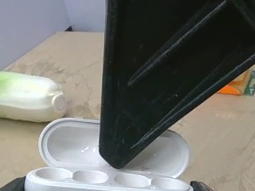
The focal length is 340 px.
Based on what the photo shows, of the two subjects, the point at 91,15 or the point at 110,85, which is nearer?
the point at 110,85

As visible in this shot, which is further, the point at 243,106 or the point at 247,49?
the point at 243,106

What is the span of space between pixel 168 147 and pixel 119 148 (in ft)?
0.081

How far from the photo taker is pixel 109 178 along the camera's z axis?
135 millimetres

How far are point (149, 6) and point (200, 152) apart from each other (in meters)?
0.330

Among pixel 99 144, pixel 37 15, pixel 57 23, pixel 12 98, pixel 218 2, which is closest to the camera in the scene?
pixel 218 2

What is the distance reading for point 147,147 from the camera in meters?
0.155

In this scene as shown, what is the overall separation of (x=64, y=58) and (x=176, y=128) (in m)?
0.377

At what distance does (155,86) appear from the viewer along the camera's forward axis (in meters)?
0.134

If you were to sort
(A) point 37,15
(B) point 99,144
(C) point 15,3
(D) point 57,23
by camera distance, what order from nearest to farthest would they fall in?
(B) point 99,144, (C) point 15,3, (A) point 37,15, (D) point 57,23

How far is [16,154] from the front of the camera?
50.3cm

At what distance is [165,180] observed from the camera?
0.449ft

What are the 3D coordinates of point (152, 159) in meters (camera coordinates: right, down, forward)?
(0.011, 0.029, 0.153)

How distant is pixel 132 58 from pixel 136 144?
36 mm

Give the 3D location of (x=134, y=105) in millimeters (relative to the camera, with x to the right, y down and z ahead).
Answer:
(3, 4, 137)

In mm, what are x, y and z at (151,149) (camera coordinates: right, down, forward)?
(11, 25, 154)

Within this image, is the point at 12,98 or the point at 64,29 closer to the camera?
the point at 12,98

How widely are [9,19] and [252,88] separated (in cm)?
56.0

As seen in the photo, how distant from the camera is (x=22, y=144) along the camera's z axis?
20.65 inches

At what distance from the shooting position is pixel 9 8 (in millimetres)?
794

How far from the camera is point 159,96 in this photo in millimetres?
135

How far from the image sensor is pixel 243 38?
125mm
